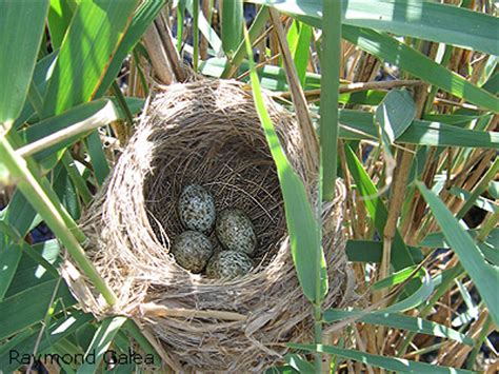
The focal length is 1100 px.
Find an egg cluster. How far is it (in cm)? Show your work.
Location: (224, 232)
Endpoints: (180, 194), (242, 274)
Apparent size = √((242 − 180)² + (274 − 194)²) = 101 px
Physical size ≈ 4.6 cm
Depth = focal length × physical size / apparent size = 1100 × 4.6 / 101 = 50.1 cm
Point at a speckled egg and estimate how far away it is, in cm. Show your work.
Location: (197, 209)
Endpoints: (191, 184), (203, 232)
Apparent size = √((203 − 191)² + (232 − 184)²) = 49 px
Physical size ≈ 2.2 cm
Depth = focal length × physical size / apparent size = 1100 × 2.2 / 49 = 49.4 cm
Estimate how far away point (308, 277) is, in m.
0.372
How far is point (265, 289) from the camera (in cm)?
39.4
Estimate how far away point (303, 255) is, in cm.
36.5
